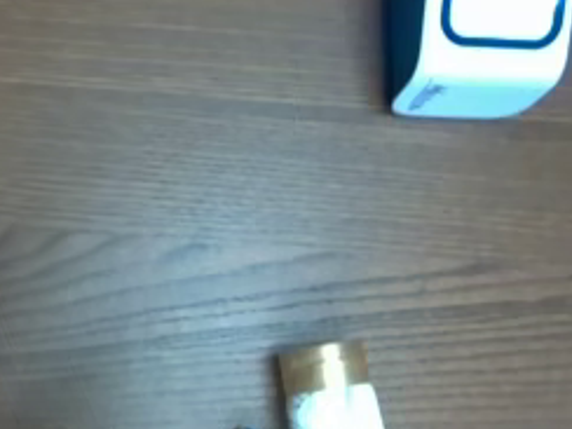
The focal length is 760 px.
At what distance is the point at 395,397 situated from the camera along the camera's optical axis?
18.85 inches

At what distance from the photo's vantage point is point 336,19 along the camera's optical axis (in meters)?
0.511

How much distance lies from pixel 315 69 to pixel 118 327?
20.6cm

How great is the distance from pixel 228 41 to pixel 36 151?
140 millimetres

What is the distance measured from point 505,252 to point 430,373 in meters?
0.093

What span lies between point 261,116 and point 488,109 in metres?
0.140

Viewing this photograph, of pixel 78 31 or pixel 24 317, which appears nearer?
pixel 24 317

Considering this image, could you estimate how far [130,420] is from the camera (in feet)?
1.415

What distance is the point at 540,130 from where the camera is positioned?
53.7 cm

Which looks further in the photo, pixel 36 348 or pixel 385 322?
pixel 385 322

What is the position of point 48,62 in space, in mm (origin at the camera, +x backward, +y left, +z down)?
(-454, 146, -94)

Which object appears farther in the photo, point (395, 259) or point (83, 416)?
point (395, 259)

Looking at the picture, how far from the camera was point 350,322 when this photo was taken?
0.479m

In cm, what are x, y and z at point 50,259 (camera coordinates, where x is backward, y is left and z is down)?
(-43.4, 14.0, 2.6)

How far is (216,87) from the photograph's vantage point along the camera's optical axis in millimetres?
481

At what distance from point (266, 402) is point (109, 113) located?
7.82 inches

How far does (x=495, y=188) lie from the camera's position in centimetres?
52.1

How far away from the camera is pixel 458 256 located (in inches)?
19.90

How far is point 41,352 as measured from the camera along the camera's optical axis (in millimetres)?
423

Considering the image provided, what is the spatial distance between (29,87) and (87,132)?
0.045 m

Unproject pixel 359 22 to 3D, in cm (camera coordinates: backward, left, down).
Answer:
(-51.5, -4.4, -12.4)
